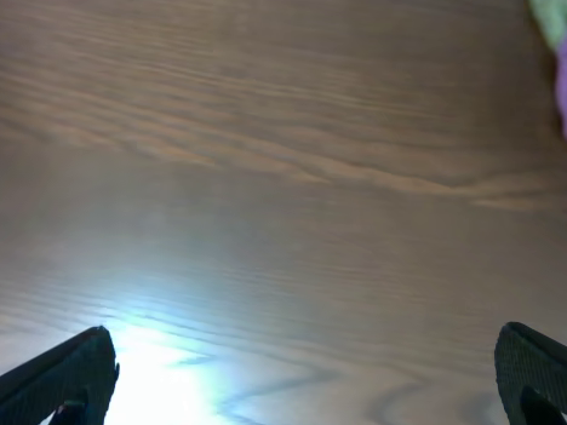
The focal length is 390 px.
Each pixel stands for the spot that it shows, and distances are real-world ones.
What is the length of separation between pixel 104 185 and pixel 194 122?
105 mm

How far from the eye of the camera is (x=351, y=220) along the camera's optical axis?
37.9cm

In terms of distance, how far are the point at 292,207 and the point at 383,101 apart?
0.139m

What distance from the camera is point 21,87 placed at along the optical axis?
38.7cm

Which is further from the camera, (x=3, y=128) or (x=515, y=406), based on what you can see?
(x=3, y=128)

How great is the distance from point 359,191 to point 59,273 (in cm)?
29.5

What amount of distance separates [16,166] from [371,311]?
0.368 meters

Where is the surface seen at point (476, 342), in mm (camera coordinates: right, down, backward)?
(187, 125, -372)

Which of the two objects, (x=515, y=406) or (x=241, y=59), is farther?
(x=241, y=59)

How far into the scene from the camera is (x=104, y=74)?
0.387 meters

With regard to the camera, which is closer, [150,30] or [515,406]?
[515,406]

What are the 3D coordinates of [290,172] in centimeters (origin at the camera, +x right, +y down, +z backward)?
(0.7, -3.9, -38.1)

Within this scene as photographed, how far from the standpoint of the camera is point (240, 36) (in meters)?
0.389

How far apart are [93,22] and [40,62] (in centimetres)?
6.5

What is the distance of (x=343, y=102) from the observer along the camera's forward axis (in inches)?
15.15

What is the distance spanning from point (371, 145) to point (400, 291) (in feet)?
0.472

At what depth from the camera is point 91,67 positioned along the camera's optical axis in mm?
388

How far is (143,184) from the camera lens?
38.1 cm

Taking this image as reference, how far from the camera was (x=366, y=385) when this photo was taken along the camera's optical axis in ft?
1.216

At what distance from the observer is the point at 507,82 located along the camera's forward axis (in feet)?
1.263

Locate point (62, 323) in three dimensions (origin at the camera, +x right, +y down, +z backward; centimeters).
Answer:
(-20.8, 10.5, -37.5)
